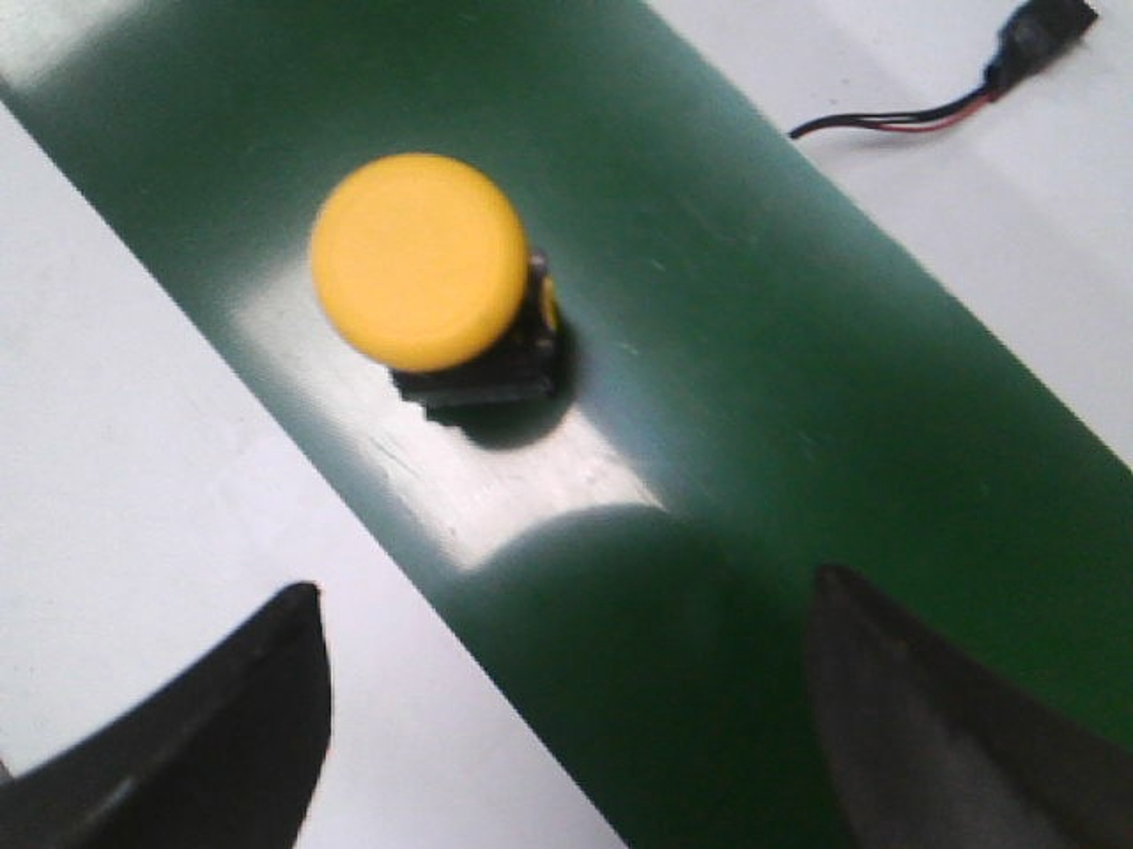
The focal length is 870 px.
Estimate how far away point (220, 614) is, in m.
0.287
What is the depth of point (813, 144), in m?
0.293
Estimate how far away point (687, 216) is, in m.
0.224
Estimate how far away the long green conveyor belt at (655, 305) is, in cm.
22.0
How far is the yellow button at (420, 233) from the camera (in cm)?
14.5
